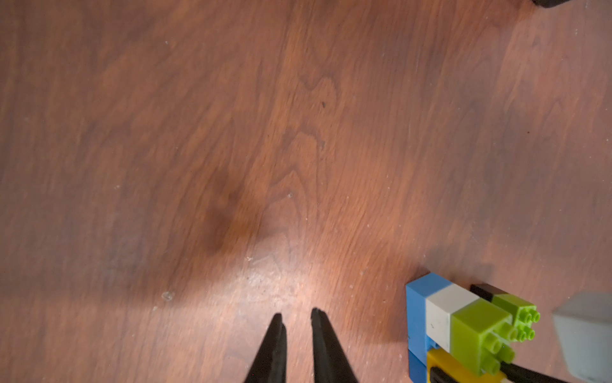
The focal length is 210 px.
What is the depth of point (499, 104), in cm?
19.0
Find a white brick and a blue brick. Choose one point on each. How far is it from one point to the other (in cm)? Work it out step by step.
White brick: at (453, 297), depth ≈ 16.3 cm
Blue brick: at (430, 283), depth ≈ 17.8 cm
Offset in the image plane ≈ 1.0 cm
Depth offset = 17.8 - 16.3 = 1.5 cm
Distance = √(offset in the image plane² + depth offset²) = √(1.0² + 1.5²) = 1.8 cm
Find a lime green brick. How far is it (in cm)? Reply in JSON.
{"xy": [483, 331], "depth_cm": 13.5}
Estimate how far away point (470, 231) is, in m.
0.203
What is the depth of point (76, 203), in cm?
9.4
